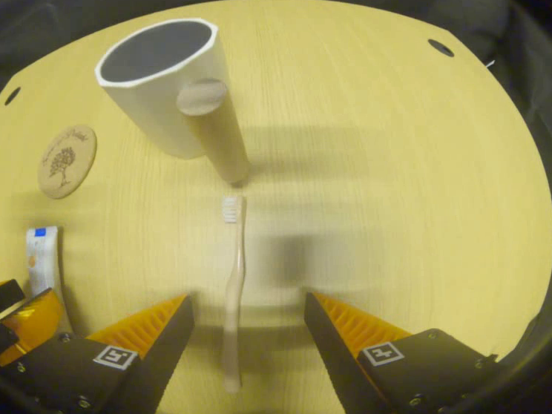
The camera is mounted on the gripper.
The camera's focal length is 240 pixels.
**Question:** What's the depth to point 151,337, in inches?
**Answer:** Point 151,337 is at a depth of 3.3 inches.

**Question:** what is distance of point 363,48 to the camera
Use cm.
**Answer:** The range from the camera to point 363,48 is 24.2 centimetres.

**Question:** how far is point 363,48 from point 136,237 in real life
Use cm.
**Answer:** A straight line from point 136,237 to point 363,48 would be 35.5 centimetres long.

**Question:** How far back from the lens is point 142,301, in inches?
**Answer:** Measured from the camera, point 142,301 is 6.0 inches away.

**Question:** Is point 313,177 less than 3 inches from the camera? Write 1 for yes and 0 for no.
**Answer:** 0

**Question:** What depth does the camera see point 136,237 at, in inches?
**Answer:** Point 136,237 is at a depth of 6.6 inches.

